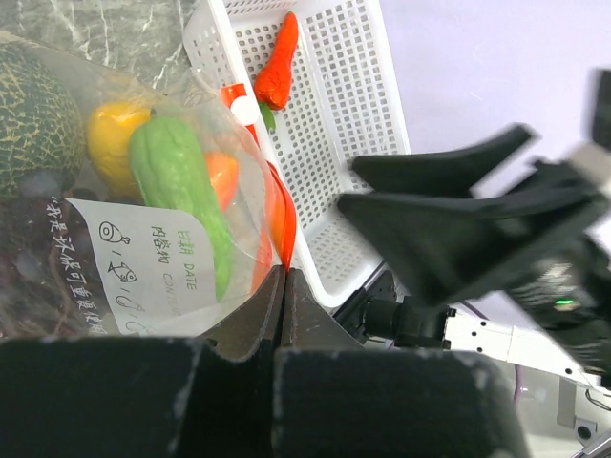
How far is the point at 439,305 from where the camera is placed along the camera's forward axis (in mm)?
201

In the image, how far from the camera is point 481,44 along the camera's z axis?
2.006 ft

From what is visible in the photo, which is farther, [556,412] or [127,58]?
[556,412]

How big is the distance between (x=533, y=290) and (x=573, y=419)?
802mm

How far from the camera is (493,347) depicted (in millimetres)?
492

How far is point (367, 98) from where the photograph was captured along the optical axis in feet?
1.680

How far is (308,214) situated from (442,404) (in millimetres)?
492

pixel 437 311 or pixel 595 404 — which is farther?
pixel 595 404

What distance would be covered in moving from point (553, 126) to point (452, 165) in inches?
19.35

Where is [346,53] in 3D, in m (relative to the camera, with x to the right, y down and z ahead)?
(0.055, -0.232, 0.485)

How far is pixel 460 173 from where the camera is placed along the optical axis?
251mm

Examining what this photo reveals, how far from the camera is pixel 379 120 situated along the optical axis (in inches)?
20.55

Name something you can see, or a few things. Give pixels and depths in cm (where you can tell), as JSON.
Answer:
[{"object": "carrot", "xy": [278, 72], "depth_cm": 42.3}, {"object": "orange-red zipper", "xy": [278, 215]}, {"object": "green melon", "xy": [29, 109]}, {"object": "yellow pear", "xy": [113, 138]}]

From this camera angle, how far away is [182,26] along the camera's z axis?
372 millimetres

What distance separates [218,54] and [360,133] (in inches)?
11.08

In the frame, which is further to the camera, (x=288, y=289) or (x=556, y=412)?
(x=556, y=412)

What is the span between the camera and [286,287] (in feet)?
0.392

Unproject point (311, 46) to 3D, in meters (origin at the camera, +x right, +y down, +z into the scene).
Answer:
(0.010, -0.251, 0.503)
